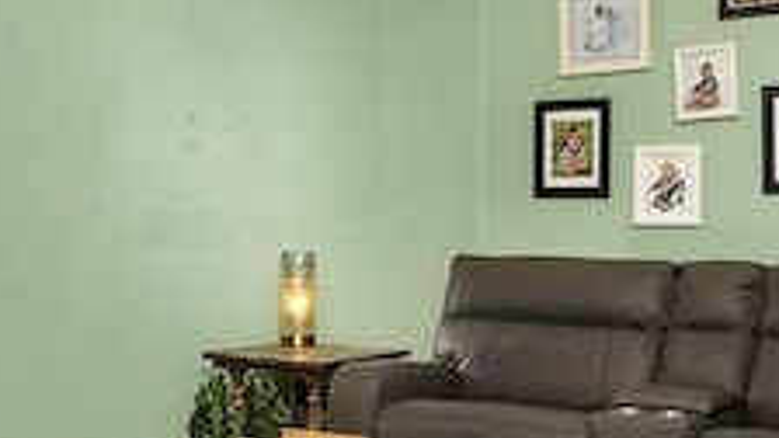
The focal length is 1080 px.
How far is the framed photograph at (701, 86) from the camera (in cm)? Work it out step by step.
Endpoints: (707, 43), (706, 120)
True size ~ 30.7 cm
Apparent size = sqrt((707 - 706)**2 + (120 - 43)**2) = 77 px
Distance from the camera = focal length * true size / apparent size = 1080 * 30.7 / 77 = 430.6 cm
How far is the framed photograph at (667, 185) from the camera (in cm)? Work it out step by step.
Endpoints: (666, 144), (666, 228)
True size ~ 33.3 cm
Apparent size = 228 - 144 = 84 px
Distance from the camera = focal length * true size / apparent size = 1080 * 33.3 / 84 = 428.1 cm
